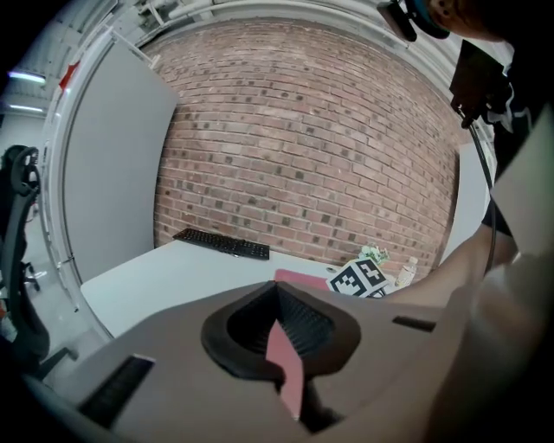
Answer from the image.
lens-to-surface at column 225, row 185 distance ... 0.631 m
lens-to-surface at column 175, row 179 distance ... 0.634 m
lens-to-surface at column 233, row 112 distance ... 0.557 m
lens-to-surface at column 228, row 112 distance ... 0.557 m
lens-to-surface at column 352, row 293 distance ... 0.175 m
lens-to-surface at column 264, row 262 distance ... 0.535 m
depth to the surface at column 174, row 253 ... 0.408 m
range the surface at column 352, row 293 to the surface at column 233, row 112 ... 0.856 m
